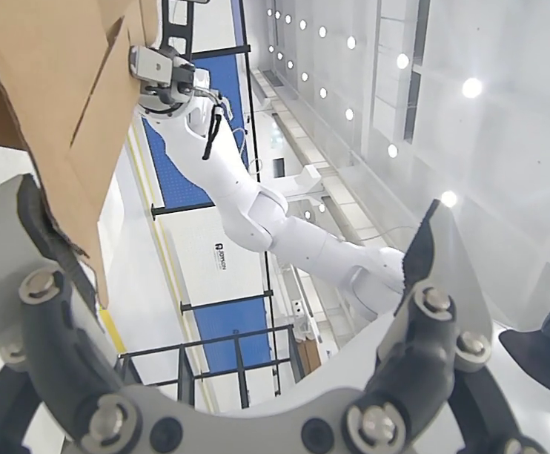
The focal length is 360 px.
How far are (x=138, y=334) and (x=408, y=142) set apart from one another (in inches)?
164.09

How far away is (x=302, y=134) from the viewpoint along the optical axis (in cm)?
657.7

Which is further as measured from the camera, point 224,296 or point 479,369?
point 224,296

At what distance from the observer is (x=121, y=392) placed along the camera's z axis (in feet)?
0.214

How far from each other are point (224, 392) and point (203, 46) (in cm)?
343.3

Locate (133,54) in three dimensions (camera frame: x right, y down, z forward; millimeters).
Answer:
(-97, -117, 224)

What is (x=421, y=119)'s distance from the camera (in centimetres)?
459.5

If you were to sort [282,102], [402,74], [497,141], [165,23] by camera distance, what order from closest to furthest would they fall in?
[165,23], [497,141], [402,74], [282,102]

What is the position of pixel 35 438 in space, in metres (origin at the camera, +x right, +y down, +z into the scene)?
(-0.236, 0.210, 0.343)

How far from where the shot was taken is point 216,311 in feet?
12.989

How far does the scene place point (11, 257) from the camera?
3.13 inches

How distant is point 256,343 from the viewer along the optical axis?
351.5 centimetres

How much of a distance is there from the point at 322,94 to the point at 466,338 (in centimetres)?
692.7

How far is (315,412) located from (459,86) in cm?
461.3

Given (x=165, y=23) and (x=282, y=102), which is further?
(x=282, y=102)

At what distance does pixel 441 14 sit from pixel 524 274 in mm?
2935

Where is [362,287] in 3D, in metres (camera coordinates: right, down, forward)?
(0.161, 0.110, 0.684)

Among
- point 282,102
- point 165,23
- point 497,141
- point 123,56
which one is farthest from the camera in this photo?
point 282,102

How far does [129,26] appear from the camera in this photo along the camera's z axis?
20.6cm

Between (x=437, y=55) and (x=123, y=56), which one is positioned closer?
(x=123, y=56)

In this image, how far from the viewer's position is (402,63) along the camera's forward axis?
14.801 ft

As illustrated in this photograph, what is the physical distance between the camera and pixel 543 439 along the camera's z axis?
1.318 feet

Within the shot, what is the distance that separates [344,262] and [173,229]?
3166 mm
